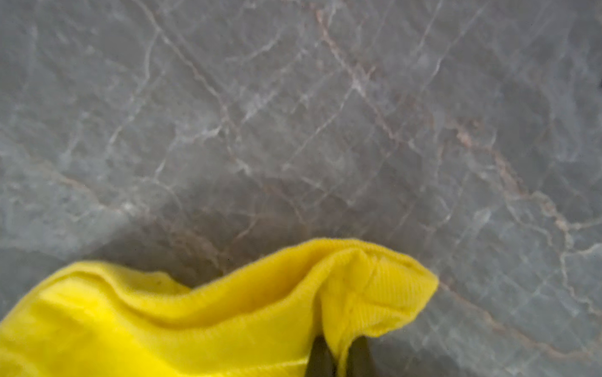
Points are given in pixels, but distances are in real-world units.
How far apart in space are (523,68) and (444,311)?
0.08m

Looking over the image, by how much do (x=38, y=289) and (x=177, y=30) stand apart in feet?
0.29

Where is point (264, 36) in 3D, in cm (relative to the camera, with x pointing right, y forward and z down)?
(-0.9, 8.1, -3.9)

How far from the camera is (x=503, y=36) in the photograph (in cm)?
7.5

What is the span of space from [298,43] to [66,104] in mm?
69

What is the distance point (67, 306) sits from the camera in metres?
0.10

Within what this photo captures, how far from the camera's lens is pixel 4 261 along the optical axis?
104 millimetres

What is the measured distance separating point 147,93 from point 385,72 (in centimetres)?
6.8

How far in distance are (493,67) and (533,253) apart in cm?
5.8

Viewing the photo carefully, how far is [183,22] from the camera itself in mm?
83

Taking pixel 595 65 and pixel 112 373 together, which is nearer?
pixel 595 65

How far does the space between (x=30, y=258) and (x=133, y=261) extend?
33mm

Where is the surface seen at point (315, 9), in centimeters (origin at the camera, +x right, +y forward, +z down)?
(0.5, 7.9, -4.5)

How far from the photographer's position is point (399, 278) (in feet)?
0.29

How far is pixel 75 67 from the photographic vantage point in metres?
0.09

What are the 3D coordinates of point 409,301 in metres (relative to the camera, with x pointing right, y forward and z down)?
(0.036, 0.089, 0.035)

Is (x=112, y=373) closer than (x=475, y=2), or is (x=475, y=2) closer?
(x=475, y=2)

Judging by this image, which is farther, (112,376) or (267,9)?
(112,376)

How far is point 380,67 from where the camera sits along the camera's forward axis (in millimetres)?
80

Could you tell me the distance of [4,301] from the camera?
107mm

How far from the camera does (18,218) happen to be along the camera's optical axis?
10.0 cm
